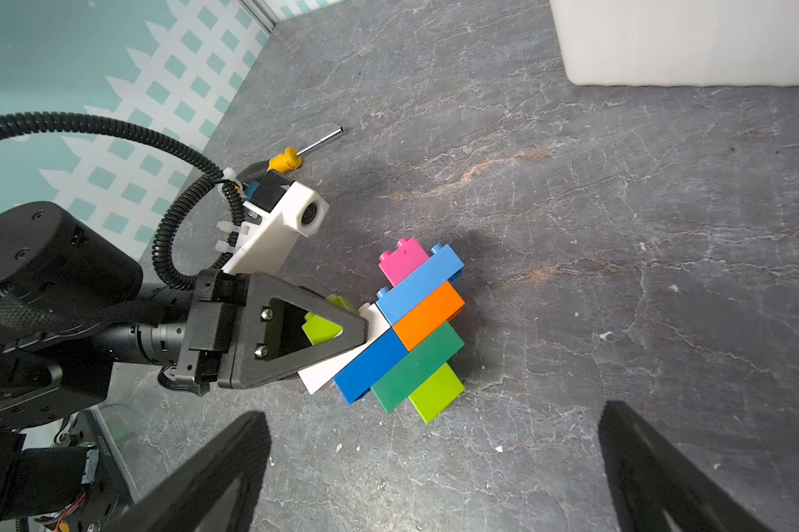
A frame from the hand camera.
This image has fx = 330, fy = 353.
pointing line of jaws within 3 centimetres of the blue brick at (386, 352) No
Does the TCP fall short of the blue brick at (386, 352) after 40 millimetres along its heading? Yes
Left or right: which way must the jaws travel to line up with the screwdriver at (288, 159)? Left
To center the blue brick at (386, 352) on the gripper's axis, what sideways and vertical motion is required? 2.6 centimetres to the left, 5.7 centimetres down
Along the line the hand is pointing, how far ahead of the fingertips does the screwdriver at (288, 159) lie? About 37.5 centimetres
